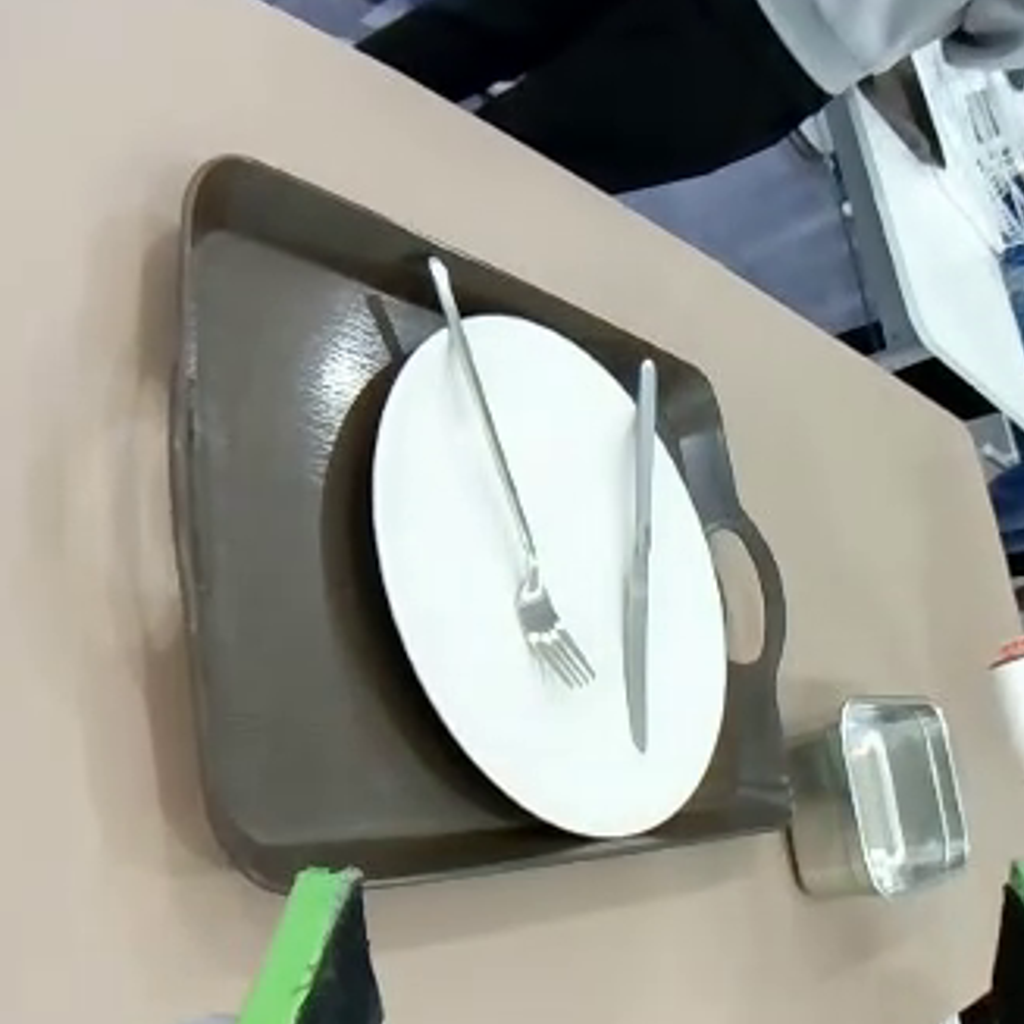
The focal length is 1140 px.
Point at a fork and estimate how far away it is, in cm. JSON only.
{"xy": [552, 646], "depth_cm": 52.1}
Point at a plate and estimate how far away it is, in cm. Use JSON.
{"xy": [543, 740], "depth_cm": 50.1}
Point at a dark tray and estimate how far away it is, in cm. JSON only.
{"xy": [330, 762], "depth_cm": 41.0}
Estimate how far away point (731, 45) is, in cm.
101.1
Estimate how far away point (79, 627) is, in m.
0.339
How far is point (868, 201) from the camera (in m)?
1.365
